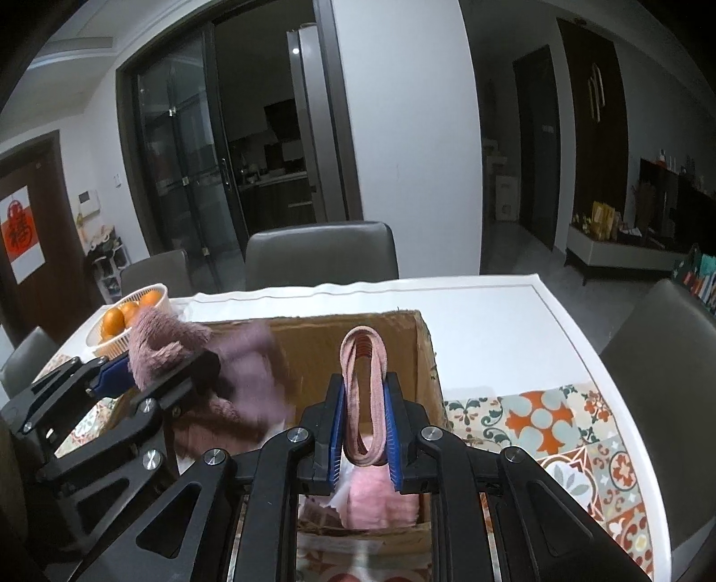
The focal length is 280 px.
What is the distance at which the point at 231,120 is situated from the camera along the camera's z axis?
2719mm

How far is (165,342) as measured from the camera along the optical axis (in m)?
0.12

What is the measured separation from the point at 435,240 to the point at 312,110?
95.4 centimetres

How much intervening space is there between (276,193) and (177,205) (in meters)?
1.79

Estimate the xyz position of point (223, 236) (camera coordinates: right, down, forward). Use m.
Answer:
(-0.888, -0.460, 1.572)

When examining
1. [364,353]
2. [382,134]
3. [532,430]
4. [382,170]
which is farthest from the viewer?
[382,170]

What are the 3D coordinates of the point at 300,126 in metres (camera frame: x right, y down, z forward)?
(-0.342, -1.018, 1.278)

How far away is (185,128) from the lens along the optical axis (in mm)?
1153

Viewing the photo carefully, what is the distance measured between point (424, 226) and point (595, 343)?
123.1cm

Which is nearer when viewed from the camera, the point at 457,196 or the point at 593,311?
the point at 457,196

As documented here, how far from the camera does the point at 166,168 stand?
1.31 metres

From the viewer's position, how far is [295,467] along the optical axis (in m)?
0.07

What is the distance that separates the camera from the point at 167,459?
62mm

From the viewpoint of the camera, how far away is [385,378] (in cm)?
11.9

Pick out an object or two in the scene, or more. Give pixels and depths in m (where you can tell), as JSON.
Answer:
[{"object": "folded pink cloth", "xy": [362, 358]}, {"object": "tiled-pattern cloth", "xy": [559, 425], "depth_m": 0.232}, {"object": "open cardboard box", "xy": [313, 326], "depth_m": 0.206}, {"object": "fuzzy mauve cloth", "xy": [165, 340], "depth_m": 0.122}]

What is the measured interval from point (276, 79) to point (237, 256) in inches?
101.04

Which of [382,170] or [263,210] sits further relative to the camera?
[263,210]

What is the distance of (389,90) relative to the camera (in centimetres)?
93.2
